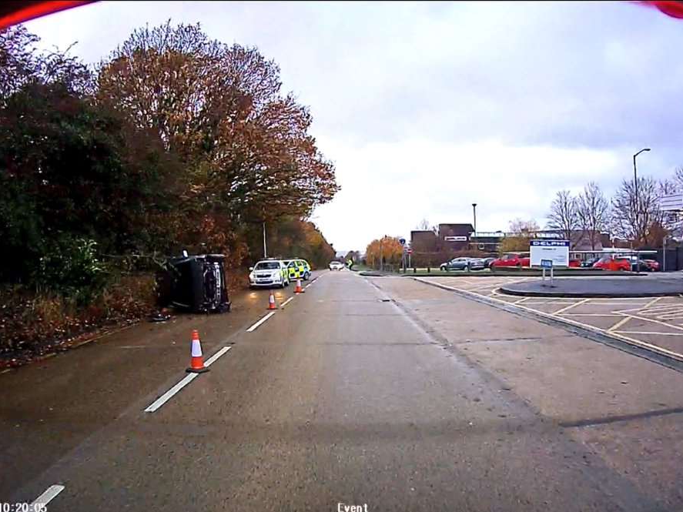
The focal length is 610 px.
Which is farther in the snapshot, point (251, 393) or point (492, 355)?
point (492, 355)

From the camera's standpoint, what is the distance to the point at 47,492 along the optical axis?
437cm

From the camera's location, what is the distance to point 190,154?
26956 mm

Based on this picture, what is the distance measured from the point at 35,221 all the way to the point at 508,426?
11599 mm

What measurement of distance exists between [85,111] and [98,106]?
98 cm

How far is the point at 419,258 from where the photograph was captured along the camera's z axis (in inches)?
2868

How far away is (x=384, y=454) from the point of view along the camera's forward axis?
16.7 ft

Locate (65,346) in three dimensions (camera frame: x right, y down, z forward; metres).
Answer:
(-5.32, 1.74, 11.81)

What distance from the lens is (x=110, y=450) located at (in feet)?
17.4

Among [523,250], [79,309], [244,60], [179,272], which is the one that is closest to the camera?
[79,309]

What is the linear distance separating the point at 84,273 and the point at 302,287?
1966 centimetres

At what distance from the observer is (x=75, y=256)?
565 inches

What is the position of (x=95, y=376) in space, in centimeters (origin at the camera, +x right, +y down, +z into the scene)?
(-353, 172, 878)

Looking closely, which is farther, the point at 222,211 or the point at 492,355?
the point at 222,211

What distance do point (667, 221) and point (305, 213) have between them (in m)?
40.0

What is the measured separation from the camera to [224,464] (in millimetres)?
4900

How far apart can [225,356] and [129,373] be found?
1.85m

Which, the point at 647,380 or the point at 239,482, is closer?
the point at 239,482

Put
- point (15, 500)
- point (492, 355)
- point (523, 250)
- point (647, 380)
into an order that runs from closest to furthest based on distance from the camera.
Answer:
1. point (15, 500)
2. point (647, 380)
3. point (492, 355)
4. point (523, 250)

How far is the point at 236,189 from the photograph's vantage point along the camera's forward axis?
3081 centimetres

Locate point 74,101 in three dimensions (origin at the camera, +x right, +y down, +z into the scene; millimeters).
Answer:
(-6573, -3810, 15075)

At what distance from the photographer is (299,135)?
31.1 meters

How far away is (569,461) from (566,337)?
7884mm
